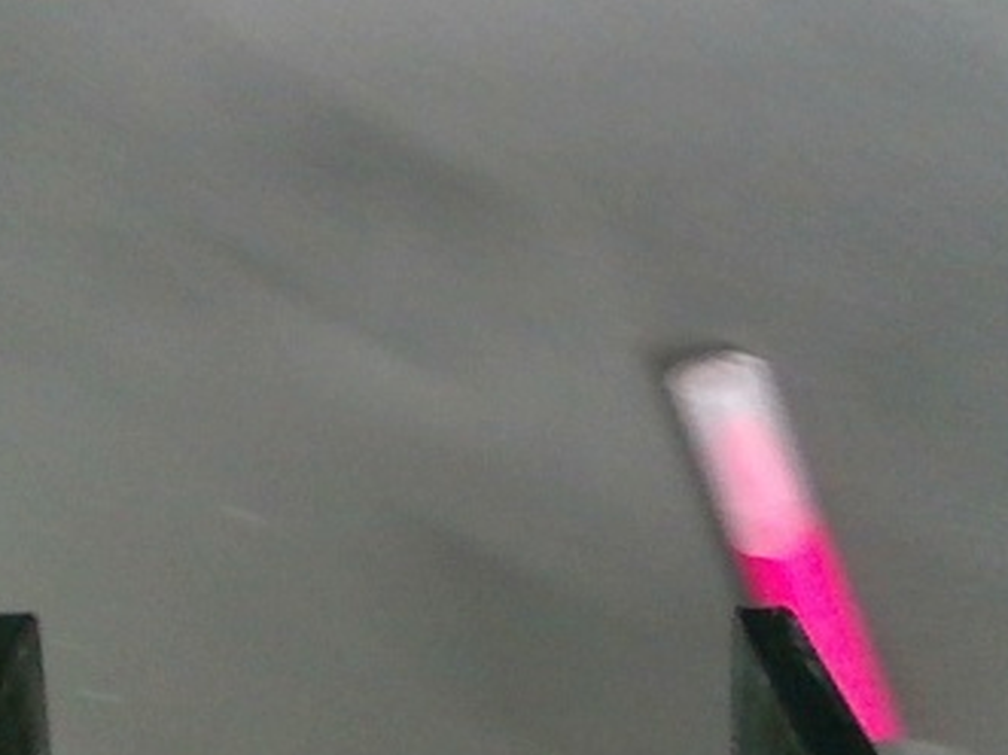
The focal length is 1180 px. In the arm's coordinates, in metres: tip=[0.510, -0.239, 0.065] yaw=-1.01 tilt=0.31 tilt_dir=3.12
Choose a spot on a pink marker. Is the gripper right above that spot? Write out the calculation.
Pink marker: at (784, 528)
Where the gripper would land: (476, 436)
Error right in the picture ≈ 0.059 m
Error up in the picture ≈ -0.013 m
Picture right, in the arm's axes = (cos(yaw), sin(yaw)) = (cos(-1.01), sin(-1.01)) = (0.532, -0.847)
Picture up, in the arm's axes = (-sin(yaw), cos(yaw)) = (0.847, 0.532)
Move = error right × picture right + error up × picture up = 0.059 × (0.532, -0.847) + (-0.013) × (0.847, 0.532) = (0.020, -0.057) m
Goal = tip + move = (0.510, -0.239) + (0.020, -0.057) = (0.530, -0.296) m
Length of the move = √(0.020² + (-0.057)²) = 0.060 m
Lined up (within 0.02 m)? 0.060 ≥ 0.02, so no
